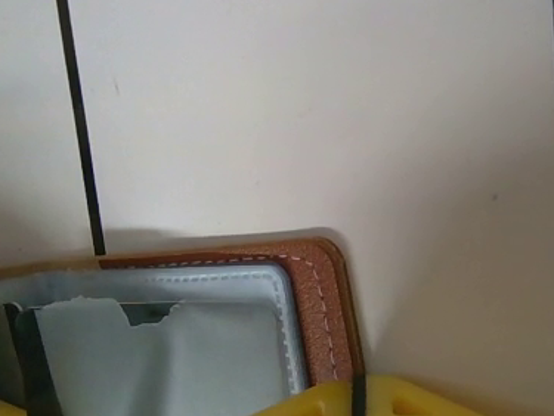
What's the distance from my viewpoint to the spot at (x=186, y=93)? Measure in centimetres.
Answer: 10.9 cm
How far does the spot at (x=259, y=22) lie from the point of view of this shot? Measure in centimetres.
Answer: 9.6 cm
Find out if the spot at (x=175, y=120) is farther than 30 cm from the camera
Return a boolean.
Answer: false
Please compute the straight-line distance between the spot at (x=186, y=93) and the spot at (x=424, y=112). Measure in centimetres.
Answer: 4.7 cm
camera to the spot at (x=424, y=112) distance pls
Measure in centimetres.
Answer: 8.1 cm
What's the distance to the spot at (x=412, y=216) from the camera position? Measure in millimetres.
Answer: 85 mm
